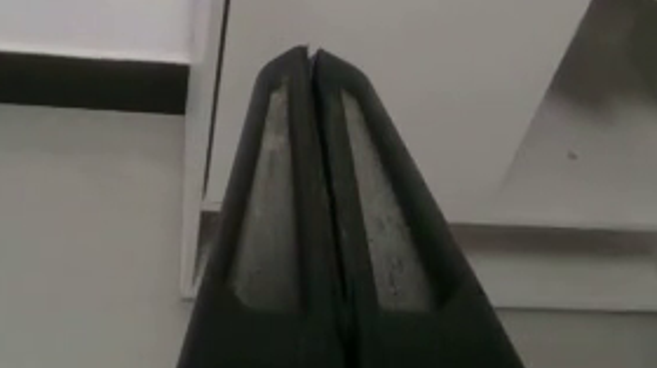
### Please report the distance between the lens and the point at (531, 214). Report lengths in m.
0.693 m.

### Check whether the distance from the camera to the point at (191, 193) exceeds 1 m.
No.

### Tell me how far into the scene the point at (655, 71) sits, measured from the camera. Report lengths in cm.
84.4 cm.

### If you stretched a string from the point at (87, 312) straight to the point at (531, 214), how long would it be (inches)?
15.9 in.

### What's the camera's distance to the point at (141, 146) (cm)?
82.0 cm.

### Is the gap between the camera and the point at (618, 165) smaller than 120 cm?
Yes.

